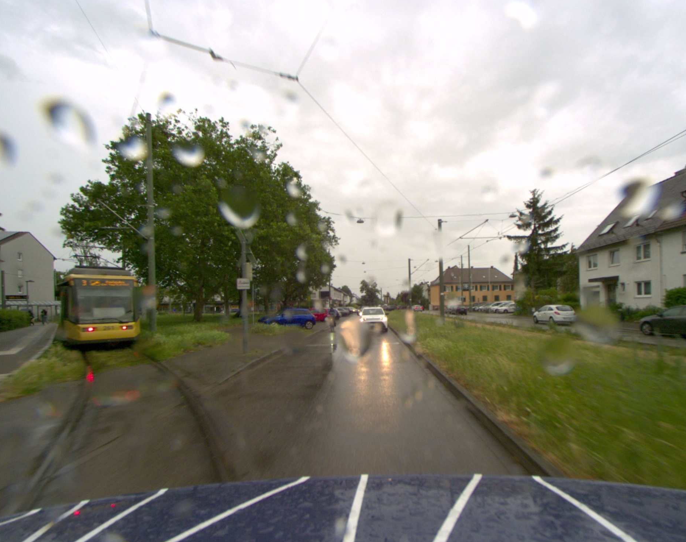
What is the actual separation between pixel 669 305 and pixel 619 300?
25.2 ft

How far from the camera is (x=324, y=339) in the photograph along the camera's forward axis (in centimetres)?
1702

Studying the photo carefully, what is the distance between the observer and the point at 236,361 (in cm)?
982

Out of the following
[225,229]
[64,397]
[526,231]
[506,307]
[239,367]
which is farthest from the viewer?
[506,307]

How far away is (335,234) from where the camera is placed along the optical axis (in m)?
56.8

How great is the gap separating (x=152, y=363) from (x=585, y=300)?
118ft

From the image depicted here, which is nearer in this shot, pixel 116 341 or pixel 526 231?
pixel 116 341

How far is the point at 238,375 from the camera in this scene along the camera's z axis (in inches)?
319

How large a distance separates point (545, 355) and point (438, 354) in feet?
8.54

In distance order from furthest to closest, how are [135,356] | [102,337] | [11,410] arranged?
[102,337] > [135,356] > [11,410]

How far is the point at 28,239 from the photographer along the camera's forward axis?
5932 cm

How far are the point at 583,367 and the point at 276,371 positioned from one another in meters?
7.04

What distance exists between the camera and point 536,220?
3948 cm

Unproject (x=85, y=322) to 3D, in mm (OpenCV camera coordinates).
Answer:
(-9499, 1995, 12986)

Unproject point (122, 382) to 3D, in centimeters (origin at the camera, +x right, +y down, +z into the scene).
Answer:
(-506, 261, 788)

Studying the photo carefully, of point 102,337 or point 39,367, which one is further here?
point 102,337

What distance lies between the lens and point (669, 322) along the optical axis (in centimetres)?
1367

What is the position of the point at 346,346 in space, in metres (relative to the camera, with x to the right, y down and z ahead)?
(0.17, 3.22, 14.02)

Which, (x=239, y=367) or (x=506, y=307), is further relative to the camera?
(x=506, y=307)

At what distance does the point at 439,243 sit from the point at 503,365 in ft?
51.9

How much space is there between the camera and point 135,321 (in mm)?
13945

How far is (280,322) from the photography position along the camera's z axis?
22363 millimetres

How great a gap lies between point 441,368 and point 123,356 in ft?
35.4
